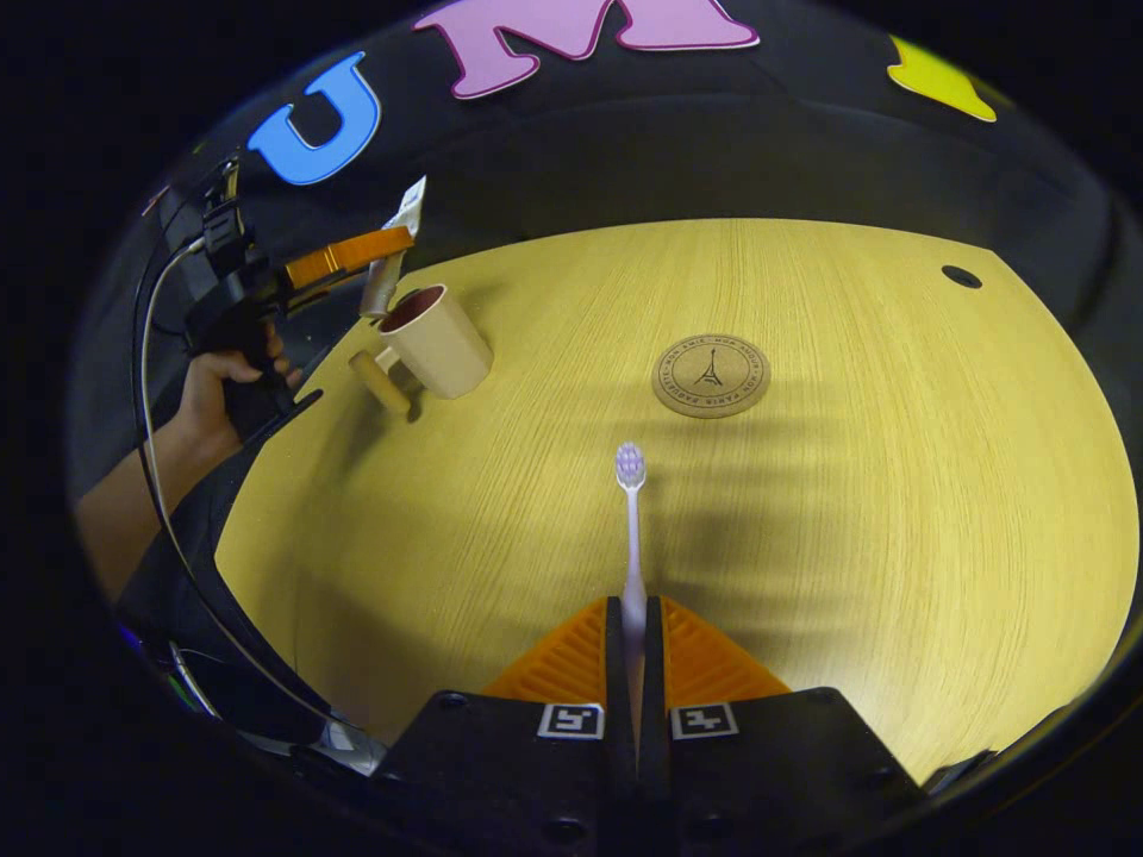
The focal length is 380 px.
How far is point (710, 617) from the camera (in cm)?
19.0
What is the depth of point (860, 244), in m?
0.357
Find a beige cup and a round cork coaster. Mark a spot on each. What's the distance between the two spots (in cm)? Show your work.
Beige cup: pixel (429, 335), depth ≈ 29.1 cm
Round cork coaster: pixel (714, 367), depth ≈ 29.7 cm
Difference in the image plane ≈ 24.4 cm
Depth difference = 29.7 - 29.1 = 0.6 cm
Total distance = √(difference in the image plane² + depth difference²) = √(24.4² + 0.6²) = 24.4 cm
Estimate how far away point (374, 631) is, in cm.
22.3
